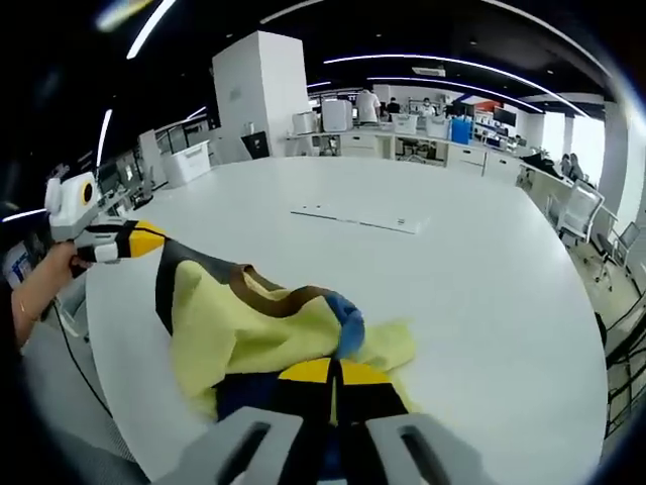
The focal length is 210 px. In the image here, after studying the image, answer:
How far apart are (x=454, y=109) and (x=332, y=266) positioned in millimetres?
5884

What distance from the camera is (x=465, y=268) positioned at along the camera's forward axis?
0.990 feet

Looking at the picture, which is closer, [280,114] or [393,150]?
[280,114]

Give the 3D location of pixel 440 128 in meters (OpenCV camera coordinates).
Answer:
(1.112, -1.335, 1.660)

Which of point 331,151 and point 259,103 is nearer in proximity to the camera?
point 259,103

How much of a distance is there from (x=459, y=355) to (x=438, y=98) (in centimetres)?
683.3

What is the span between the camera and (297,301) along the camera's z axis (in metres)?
0.164

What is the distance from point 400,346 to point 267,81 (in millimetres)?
3043

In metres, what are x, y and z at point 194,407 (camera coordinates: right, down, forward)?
(-0.156, 0.168, 0.159)

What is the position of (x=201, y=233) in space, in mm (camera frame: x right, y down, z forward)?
(-337, -67, 475)

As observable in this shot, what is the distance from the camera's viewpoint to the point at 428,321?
0.781 feet

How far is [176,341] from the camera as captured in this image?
0.132 m

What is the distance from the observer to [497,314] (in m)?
0.224

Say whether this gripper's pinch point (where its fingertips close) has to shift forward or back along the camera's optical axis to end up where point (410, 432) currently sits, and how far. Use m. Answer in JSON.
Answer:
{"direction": "back", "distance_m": 0.080}

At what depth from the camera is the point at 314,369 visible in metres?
0.095

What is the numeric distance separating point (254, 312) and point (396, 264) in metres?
0.236

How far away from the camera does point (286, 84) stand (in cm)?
215.2

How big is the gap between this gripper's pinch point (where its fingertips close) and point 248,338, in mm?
71

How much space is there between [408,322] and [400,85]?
23.060ft

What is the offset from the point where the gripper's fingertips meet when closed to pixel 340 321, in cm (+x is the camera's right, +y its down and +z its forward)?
(-0.5, -1.2, 1.6)

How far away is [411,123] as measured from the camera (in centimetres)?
170.8

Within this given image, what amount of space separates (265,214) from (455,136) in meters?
2.140

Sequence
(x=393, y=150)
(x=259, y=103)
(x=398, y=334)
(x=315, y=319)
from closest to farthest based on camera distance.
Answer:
(x=315, y=319) < (x=398, y=334) < (x=259, y=103) < (x=393, y=150)

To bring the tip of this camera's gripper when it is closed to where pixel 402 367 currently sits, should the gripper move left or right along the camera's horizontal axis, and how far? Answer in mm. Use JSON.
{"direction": "right", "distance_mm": 64}

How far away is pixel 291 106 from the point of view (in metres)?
2.394

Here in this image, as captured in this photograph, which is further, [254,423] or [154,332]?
[154,332]

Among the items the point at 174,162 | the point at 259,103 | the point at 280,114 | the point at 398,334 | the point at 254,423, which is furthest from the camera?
the point at 280,114
